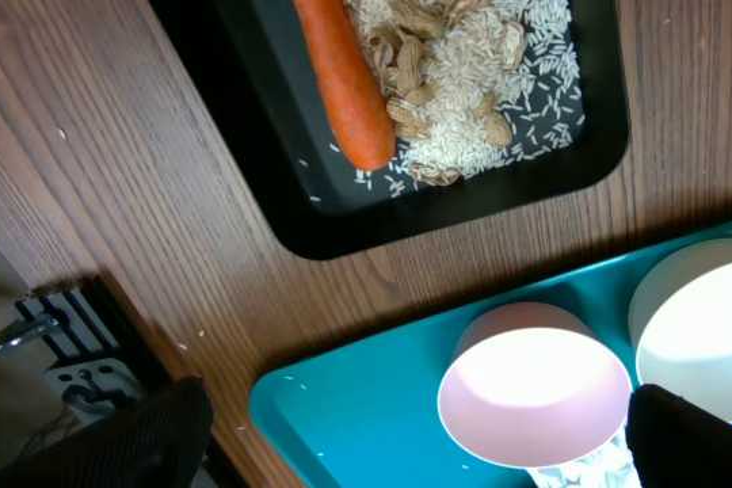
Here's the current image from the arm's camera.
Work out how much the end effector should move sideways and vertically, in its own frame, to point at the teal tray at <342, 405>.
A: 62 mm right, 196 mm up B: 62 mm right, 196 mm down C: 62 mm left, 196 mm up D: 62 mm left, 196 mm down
D
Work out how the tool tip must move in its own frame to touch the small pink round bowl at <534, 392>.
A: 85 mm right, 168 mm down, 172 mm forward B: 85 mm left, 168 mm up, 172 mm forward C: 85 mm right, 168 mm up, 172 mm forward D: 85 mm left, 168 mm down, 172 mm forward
A
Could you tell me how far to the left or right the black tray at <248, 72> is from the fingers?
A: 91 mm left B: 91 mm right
A
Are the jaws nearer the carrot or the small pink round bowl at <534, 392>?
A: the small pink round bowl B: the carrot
B
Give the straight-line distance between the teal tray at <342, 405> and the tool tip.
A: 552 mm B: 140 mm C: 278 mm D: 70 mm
C
